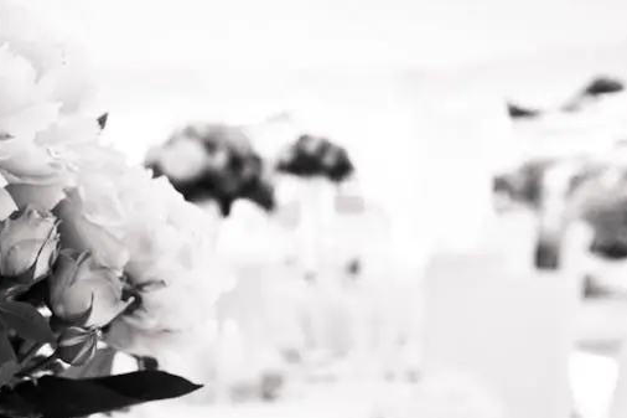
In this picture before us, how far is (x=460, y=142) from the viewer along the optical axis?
8.17 m

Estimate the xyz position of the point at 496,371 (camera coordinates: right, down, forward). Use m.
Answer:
(0.68, 0.61, 4.08)

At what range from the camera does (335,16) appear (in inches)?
258

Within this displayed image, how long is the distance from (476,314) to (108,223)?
3.59 meters

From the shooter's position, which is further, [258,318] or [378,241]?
[378,241]

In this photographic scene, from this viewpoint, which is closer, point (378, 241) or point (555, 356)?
point (555, 356)

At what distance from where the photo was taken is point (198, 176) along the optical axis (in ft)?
18.1

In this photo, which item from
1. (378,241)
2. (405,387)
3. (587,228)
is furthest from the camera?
(587,228)

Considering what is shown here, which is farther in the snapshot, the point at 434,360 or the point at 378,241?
the point at 378,241

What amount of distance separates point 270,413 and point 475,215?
656 centimetres

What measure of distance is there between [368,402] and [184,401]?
725 mm

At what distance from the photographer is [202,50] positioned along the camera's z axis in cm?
771

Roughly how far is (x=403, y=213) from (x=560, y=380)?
4.26 m

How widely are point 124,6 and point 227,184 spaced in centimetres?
181

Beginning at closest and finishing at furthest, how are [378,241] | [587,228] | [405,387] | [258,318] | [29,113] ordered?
[29,113], [405,387], [258,318], [378,241], [587,228]

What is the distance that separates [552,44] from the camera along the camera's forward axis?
22.5 ft

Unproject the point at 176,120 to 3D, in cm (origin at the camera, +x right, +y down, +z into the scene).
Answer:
(-114, -74, 853)

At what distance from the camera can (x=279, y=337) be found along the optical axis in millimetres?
3394

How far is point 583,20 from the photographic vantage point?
20.1ft

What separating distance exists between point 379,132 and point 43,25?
25.2ft

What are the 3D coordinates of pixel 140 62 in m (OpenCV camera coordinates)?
(-1.38, -1.17, 8.10)

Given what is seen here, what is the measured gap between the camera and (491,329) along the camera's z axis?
406cm

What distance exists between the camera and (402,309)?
3475 mm
